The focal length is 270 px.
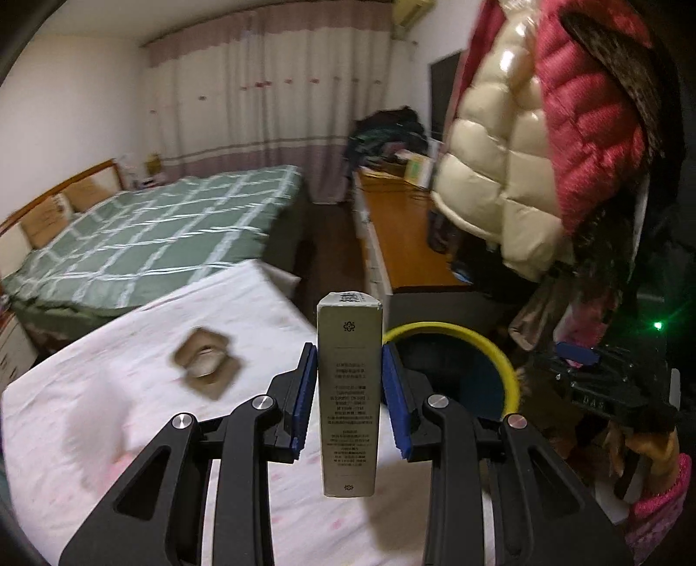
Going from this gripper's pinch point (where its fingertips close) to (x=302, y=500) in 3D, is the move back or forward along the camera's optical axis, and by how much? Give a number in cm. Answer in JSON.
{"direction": "forward", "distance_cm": 4.7}

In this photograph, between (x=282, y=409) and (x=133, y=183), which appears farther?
(x=133, y=183)

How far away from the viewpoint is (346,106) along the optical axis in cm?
235.8

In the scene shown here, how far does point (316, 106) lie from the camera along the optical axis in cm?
233.6

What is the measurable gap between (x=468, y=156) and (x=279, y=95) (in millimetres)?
2691

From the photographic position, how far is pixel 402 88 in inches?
89.28

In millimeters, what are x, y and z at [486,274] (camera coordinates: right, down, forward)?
(319, -27, 542)

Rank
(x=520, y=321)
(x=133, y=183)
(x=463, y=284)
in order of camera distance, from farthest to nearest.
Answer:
(x=133, y=183), (x=463, y=284), (x=520, y=321)

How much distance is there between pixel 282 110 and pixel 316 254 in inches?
66.74

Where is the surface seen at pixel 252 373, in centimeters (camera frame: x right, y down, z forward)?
(-10.9, 10.2, 29.1)

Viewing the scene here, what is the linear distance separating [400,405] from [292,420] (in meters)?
0.032

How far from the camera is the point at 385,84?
7.439 ft

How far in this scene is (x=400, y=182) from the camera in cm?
164.5

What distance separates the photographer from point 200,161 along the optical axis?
252.9 cm

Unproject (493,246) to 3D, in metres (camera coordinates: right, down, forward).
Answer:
(0.308, -0.084, 0.487)

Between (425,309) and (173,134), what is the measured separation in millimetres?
3300

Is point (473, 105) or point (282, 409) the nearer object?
point (282, 409)

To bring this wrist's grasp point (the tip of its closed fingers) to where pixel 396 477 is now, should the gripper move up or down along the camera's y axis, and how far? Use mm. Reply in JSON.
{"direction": "down", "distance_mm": 138}

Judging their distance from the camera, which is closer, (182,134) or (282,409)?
(282,409)

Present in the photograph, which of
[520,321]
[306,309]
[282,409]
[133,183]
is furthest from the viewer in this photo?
[133,183]

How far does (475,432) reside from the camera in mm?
61

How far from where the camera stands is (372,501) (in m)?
0.177

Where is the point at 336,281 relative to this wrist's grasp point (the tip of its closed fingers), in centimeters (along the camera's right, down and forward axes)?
(-5.8, -6.9, 166.4)

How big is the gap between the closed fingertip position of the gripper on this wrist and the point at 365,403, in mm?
29

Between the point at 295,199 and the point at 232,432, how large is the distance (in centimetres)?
169.2

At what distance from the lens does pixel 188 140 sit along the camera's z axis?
237.6 cm

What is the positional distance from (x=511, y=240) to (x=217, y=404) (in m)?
0.505
